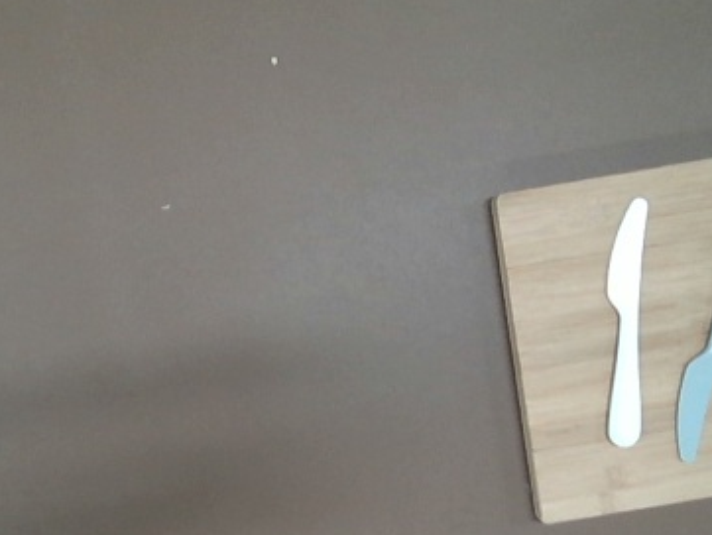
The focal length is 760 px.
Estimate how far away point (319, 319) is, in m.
0.55
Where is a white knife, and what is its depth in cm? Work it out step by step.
Location: (628, 246)
Endpoints: (621, 445), (629, 203)
Apparent size = sqrt((629 - 621)**2 + (445 - 203)**2) = 242 px
Physical size ~ 17.1 cm
Distance from the camera = focal length * physical size / apparent size = 760 * 17.1 / 242 = 53.7 cm
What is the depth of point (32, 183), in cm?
53.8
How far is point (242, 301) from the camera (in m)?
0.55
